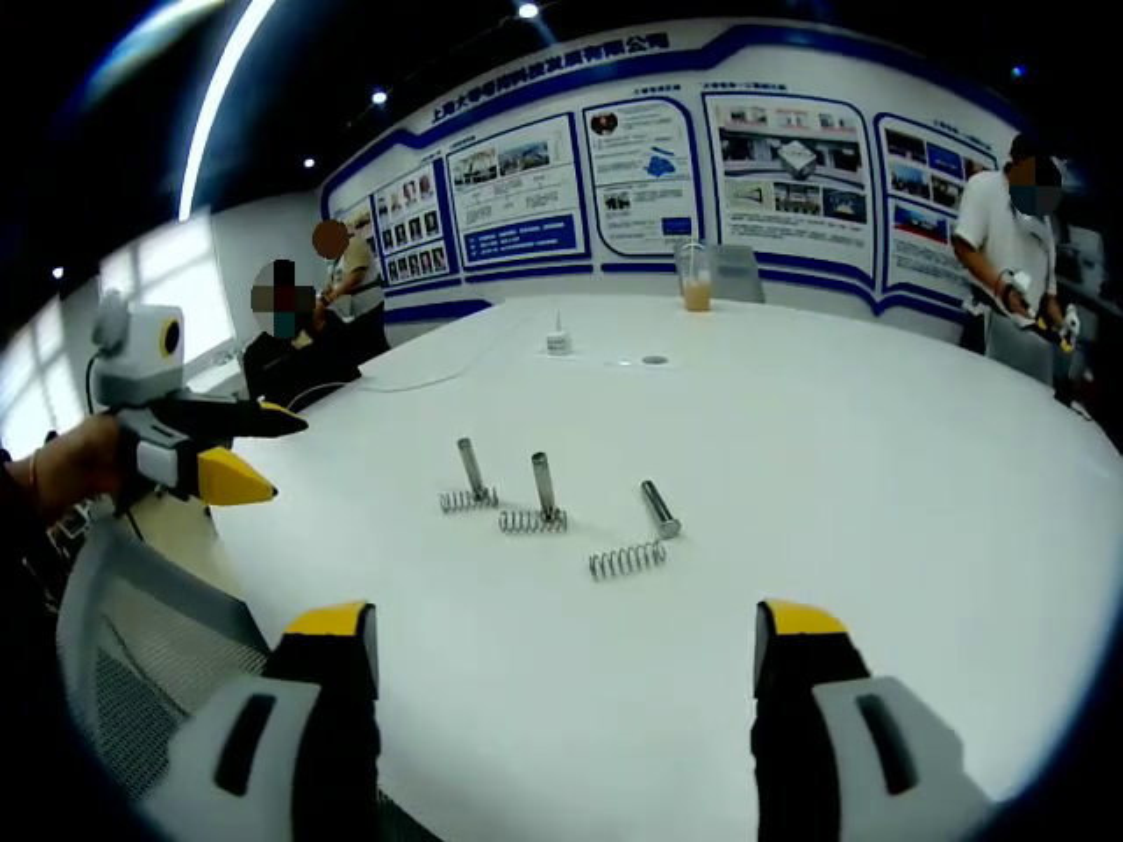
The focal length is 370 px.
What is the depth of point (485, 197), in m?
2.342
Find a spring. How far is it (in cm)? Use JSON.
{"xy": [641, 556], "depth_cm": 24.4}
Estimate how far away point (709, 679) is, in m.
0.157
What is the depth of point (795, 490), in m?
0.274
